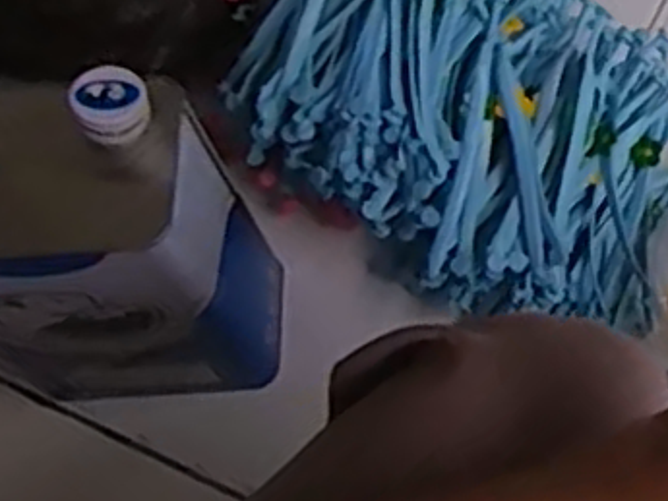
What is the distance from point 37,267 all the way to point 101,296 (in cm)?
4.7

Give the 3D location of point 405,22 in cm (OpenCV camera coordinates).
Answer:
(4.7, -14.9, 73.6)

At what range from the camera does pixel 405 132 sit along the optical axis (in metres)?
0.740

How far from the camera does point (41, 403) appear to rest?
82.8 cm

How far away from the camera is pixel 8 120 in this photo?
651 mm

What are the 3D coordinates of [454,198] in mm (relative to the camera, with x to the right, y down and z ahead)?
(79, -35, 743)

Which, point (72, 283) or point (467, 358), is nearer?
point (467, 358)

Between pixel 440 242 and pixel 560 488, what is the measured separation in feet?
1.427

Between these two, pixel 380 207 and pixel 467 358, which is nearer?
pixel 467 358

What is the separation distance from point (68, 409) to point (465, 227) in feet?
1.004

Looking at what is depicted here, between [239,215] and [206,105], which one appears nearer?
[239,215]

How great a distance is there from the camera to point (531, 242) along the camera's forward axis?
727mm

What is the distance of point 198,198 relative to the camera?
64.5cm

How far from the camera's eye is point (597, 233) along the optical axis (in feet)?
2.489

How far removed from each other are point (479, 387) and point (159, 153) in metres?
0.309

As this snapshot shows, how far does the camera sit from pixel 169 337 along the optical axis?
70.9 centimetres

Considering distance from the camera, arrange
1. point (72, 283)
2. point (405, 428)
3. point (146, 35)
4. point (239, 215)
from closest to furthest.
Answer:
1. point (405, 428)
2. point (72, 283)
3. point (239, 215)
4. point (146, 35)

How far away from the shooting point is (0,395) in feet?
2.749

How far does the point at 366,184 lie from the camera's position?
0.756 m

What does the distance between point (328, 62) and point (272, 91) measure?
41mm

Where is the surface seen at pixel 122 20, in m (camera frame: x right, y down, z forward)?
(-0.142, -0.157, 0.801)

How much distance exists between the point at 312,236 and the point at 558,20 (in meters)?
0.235

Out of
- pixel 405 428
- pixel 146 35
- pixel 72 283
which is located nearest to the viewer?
pixel 405 428
